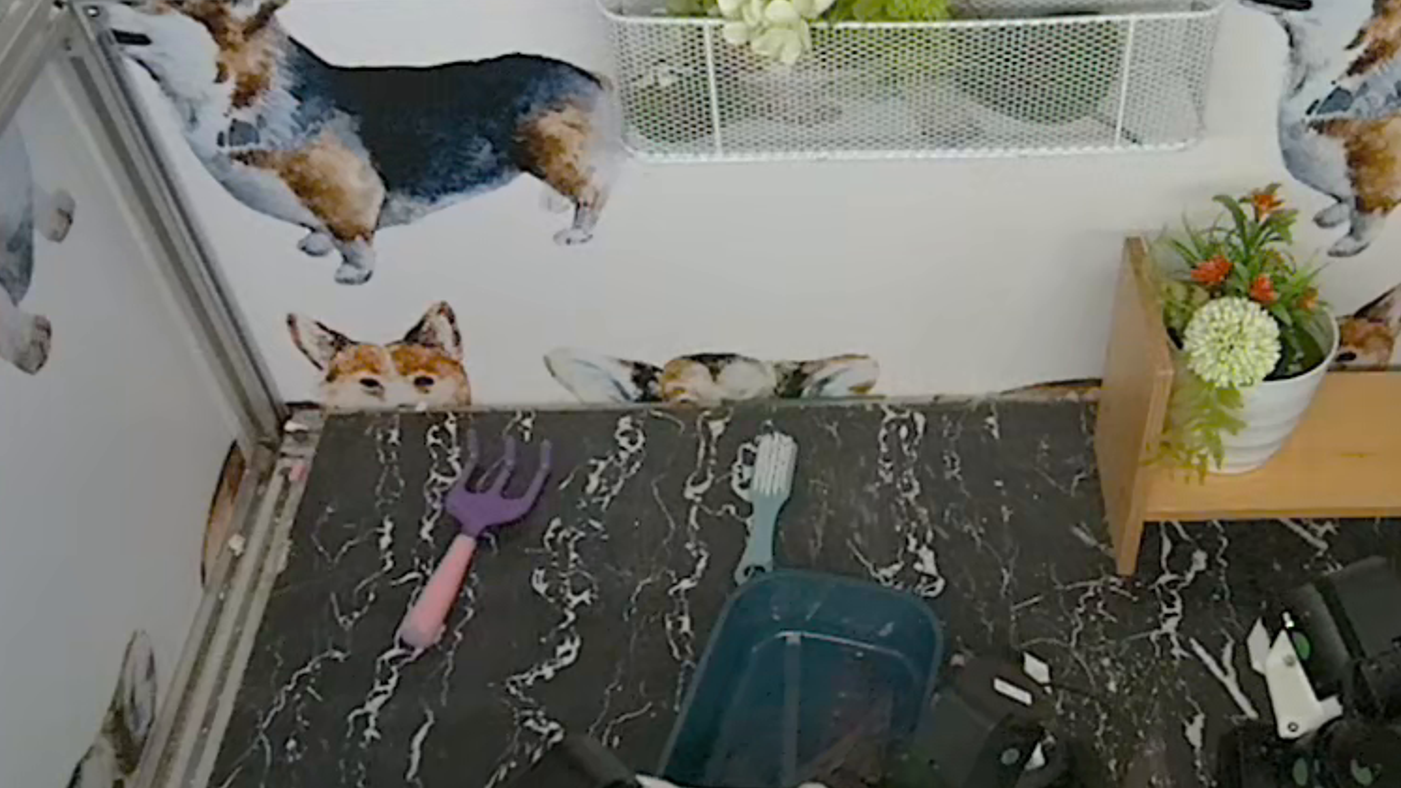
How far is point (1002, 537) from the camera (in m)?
1.15
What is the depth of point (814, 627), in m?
1.09
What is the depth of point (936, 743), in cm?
75.8
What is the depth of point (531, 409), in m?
1.25
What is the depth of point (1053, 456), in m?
1.21
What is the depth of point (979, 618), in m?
1.10
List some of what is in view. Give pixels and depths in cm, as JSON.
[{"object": "purple pink toy fork", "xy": [475, 505], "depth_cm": 117.1}, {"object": "potted flower white pot", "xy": [1250, 331], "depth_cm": 95.8}]
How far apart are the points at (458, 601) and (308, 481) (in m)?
0.21
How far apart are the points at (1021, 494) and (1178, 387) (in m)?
0.23
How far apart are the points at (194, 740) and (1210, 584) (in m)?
0.79
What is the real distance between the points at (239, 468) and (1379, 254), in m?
1.01
